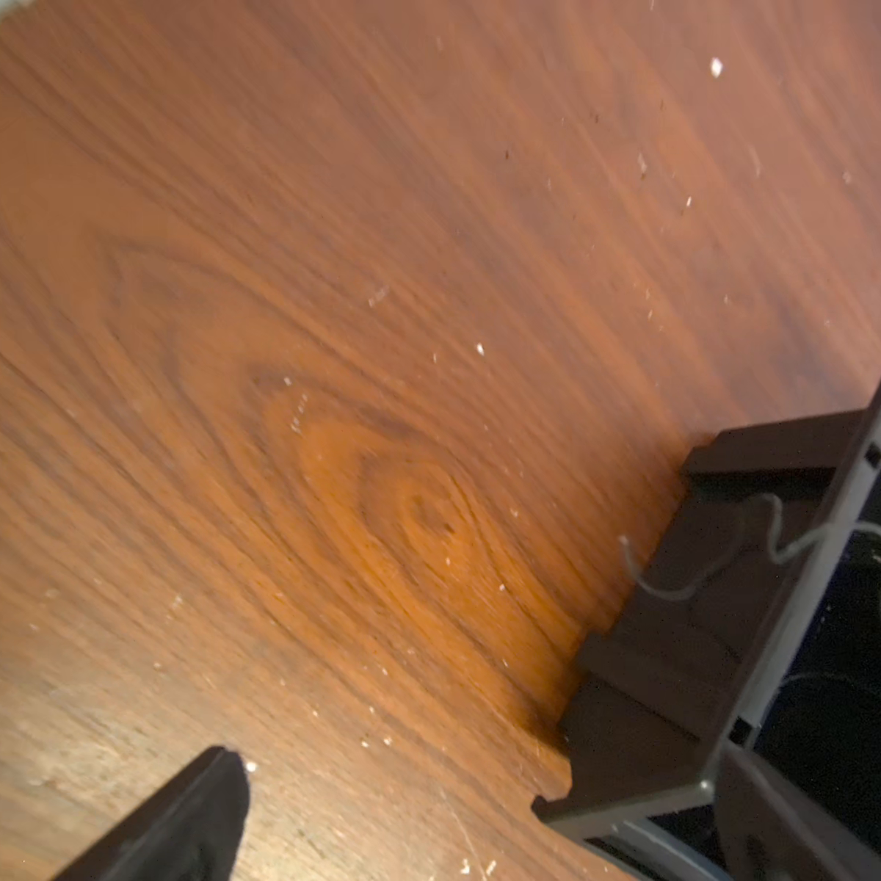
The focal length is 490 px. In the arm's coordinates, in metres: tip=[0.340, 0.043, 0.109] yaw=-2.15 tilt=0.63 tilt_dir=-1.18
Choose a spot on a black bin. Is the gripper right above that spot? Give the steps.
Black bin: pixel (768, 665)
Going straight down, the gripper lands at: (377, 638)
Gap right in the image ≈ 0.092 m
Gap up in the image ≈ 0.004 m
Image right, in the arm's axes = (cos(yaw), sin(yaw)) = (cos(-2.15), sin(-2.15)) = (-0.547, -0.837)
Image up, in the arm's axes = (-sin(yaw), cos(yaw)) = (0.837, -0.547)
Move = gap right · image right + gap up · image up = 0.092 · (-0.547, -0.837) + 0.004 · (0.837, -0.547) = (-0.047, -0.079) m
Target = tip + move = (0.340, 0.043) + (-0.047, -0.079) = (0.293, -0.036) m
Length of the move = √((-0.047)² + (-0.079)²) = 0.092 m
Lined up (within 0.02 m)? 0.092 ≥ 0.02, so no
